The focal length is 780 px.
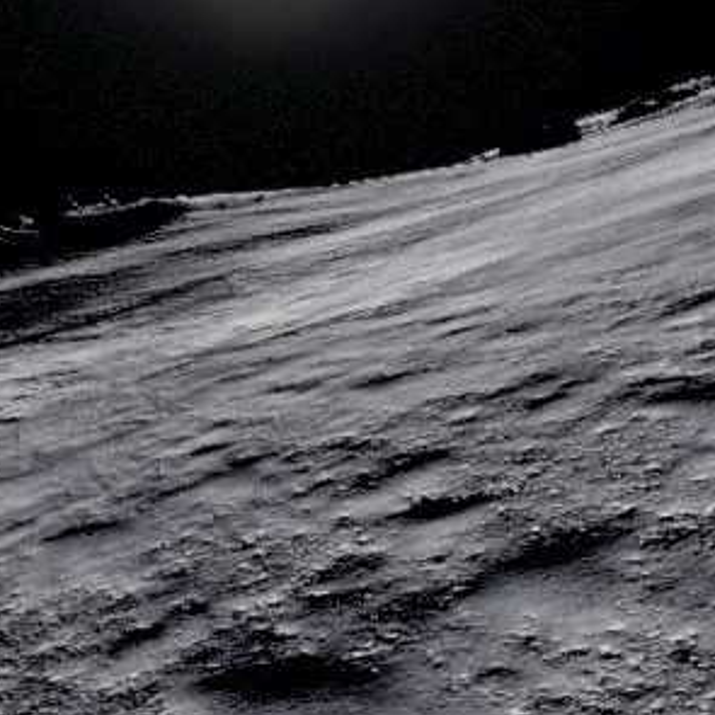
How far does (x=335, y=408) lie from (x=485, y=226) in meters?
18.7

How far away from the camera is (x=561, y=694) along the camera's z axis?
344 centimetres

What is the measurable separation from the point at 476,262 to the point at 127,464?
10670 millimetres

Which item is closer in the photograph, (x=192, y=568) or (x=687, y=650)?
(x=687, y=650)

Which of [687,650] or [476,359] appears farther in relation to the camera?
[476,359]

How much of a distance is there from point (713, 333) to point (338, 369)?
4976mm

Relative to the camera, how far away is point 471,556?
4.83 metres

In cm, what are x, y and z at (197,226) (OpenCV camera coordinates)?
(-1470, -1156, 7052)

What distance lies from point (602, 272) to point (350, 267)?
15605 mm

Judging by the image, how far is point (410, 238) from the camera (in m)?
30.5

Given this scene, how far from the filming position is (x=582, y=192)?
27.7 m

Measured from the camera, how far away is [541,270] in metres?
14.2

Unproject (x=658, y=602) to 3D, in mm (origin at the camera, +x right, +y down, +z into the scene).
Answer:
(1451, 1216, 3914)

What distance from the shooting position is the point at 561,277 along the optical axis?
1287 centimetres

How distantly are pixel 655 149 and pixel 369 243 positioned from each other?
16300 mm

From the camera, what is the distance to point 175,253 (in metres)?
51.9

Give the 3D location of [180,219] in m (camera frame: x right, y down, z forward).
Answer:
(-17.90, -13.50, 77.71)

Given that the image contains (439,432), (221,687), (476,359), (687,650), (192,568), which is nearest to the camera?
(687,650)

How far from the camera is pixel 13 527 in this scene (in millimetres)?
8333

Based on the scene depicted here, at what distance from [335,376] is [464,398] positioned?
3.10 m

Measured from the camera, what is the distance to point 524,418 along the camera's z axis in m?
6.92

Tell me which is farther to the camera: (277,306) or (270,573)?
(277,306)

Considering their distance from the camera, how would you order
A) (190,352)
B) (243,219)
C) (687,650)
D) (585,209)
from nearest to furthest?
1. (687,650)
2. (190,352)
3. (585,209)
4. (243,219)
